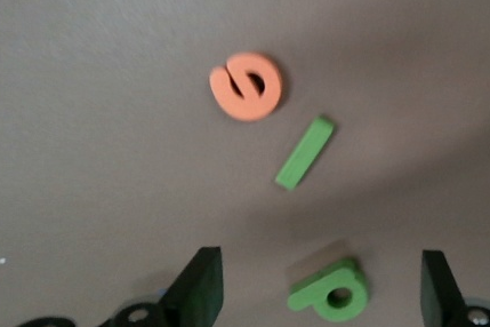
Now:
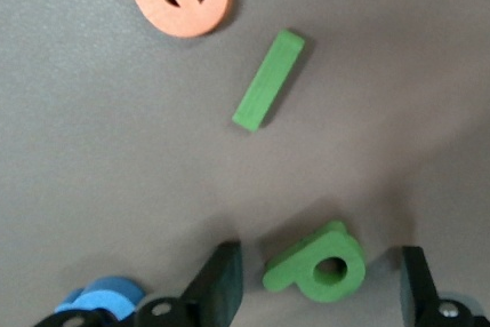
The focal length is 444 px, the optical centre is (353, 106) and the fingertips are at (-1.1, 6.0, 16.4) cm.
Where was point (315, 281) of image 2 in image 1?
[328, 305]
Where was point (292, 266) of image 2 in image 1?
[310, 292]
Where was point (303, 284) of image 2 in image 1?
[317, 306]
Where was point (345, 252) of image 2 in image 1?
[353, 284]
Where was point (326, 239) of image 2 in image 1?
[338, 273]
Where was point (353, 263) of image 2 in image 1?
[358, 293]
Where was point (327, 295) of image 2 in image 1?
[336, 317]
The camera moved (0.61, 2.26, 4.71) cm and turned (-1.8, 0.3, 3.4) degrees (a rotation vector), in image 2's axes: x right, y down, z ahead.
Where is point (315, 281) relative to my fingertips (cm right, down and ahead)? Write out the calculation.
Match in image 1: (328, 305)
Lens distortion: small
Corrected for the turn = (328, 305) rotated by (1.8, -0.3, -3.4) degrees = (337, 290)
Shift in x = 337 - 315 = 22 px
Pixels from centre = 337 - 353 = -16 px
Depth = (focal length * move right - pixels from centre * move ahead) / shift = (444 * 0.61 - (-16) * 4.71) / 22 = (270.84 - (-75.36)) / 22 = 346.2 / 22 = 15.7 cm
Right of the camera = (x - centre x) * depth / focal length = (315 - 353) * 15.7 / 444 = -1.3 cm
Down from the camera = (y - centre y) * depth / focal length = (281 - 106) * 15.7 / 444 = 6.2 cm
From the fingertips = (right, down, depth) - fingertips = (-1.3, 6.2, 15.7) - (-1.1, 6.0, 16.4) = (-0.2, 0.2, -0.7) cm
Between the fingers? yes
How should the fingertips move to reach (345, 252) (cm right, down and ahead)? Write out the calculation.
Match in image 1: (353, 284)
Lens distortion: small
Corrected for the turn = (353, 284) rotated by (1.8, -0.3, -3.4) degrees = (361, 268)
Shift in x = 361 - 345 = 16 px
Pixels from centre = 361 - 353 = 8 px
Depth = (focal length * move right - pixels from centre * move ahead) / shift = (444 * 0.61 - 8 * 4.71) / 16 = (270.84 - 37.68) / 16 = 233.16 / 16 = 14.6 cm
Right of the camera = (x - centre x) * depth / focal length = (345 - 353) * 14.6 / 444 = -0.3 cm
Down from the camera = (y - centre y) * depth / focal length = (252 - 106) * 14.6 / 444 = 4.8 cm
From the fingertips = (right, down, depth) - fingertips = (-0.3, 4.8, 14.6) - (-1.1, 6.0, 16.4) = (0.8, -1.2, -1.8) cm
Between the fingers? maybe
